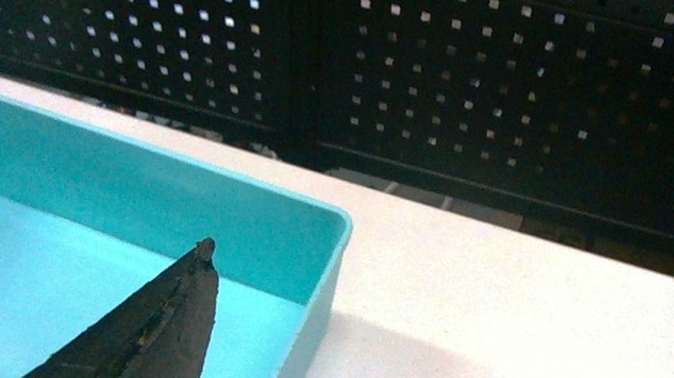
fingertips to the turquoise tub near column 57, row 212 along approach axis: 26.3 cm
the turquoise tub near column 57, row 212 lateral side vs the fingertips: left
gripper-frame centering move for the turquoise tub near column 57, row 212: 27.2 cm to the left, then 19.4 cm down
